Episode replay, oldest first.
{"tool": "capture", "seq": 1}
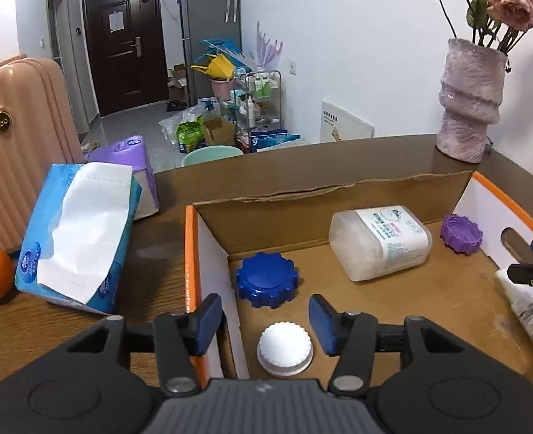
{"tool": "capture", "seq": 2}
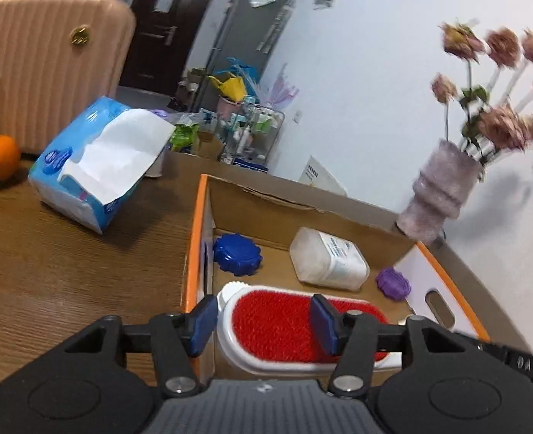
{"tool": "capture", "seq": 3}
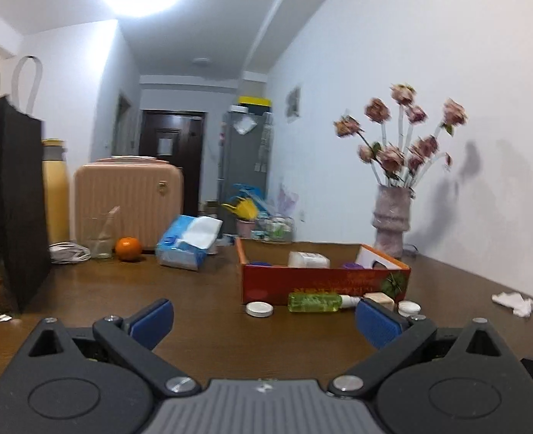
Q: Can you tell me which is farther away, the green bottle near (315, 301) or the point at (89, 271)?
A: The point at (89, 271).
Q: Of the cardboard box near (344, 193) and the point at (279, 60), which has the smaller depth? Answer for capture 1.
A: The cardboard box near (344, 193).
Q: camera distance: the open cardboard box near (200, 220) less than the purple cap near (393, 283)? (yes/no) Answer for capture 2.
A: Yes.
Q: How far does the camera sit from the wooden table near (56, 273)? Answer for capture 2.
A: 19.3 centimeters.
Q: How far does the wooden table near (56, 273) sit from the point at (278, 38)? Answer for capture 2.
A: 292.1 centimeters.
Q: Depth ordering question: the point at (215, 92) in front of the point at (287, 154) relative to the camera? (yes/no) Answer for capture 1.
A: No.
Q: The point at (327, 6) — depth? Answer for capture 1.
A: 107.2 centimeters.
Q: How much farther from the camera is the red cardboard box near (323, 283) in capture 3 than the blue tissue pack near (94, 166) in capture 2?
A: 23.9 centimeters.
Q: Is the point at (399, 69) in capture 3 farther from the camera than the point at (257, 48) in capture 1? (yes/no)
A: No.
